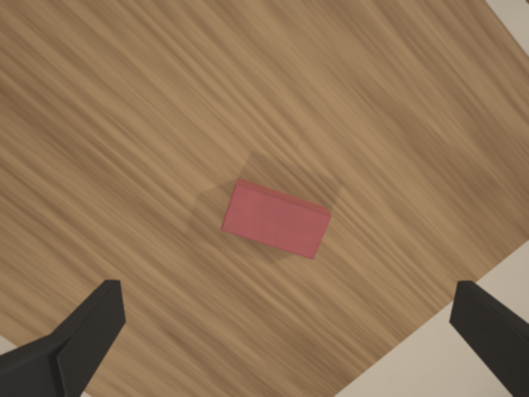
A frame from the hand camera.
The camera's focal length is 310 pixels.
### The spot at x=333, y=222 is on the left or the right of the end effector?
right

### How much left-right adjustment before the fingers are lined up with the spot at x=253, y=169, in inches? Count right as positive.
-0.6

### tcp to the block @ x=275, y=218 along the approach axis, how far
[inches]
4.1

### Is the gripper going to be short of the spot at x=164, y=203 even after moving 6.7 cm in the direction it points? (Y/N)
Y

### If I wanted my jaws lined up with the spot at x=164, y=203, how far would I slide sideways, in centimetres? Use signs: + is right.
-7.8

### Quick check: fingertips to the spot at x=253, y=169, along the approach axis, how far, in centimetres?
12.8

